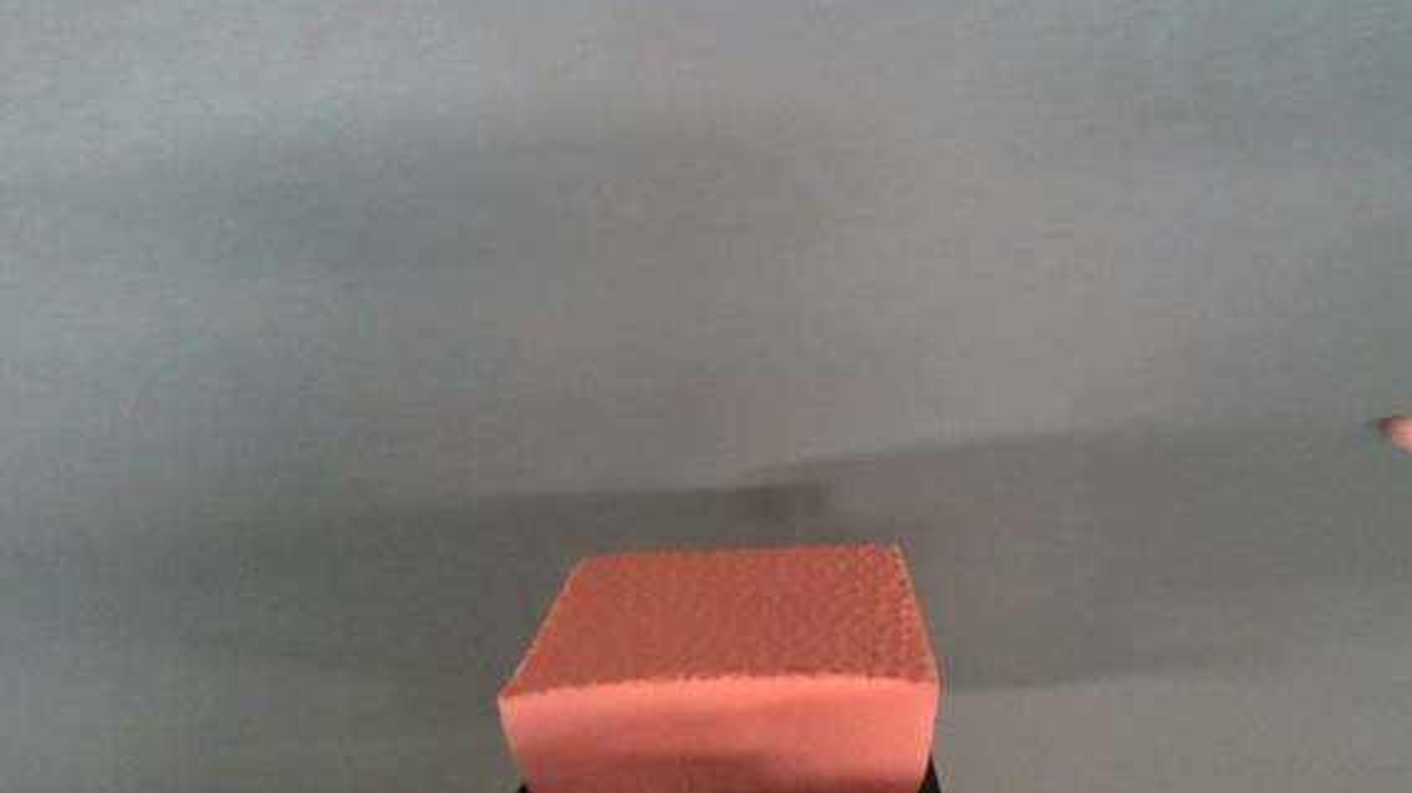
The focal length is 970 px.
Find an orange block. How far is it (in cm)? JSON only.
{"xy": [722, 709], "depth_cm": 12.2}
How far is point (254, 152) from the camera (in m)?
0.21
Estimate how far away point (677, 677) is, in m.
0.12
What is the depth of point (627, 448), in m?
0.23
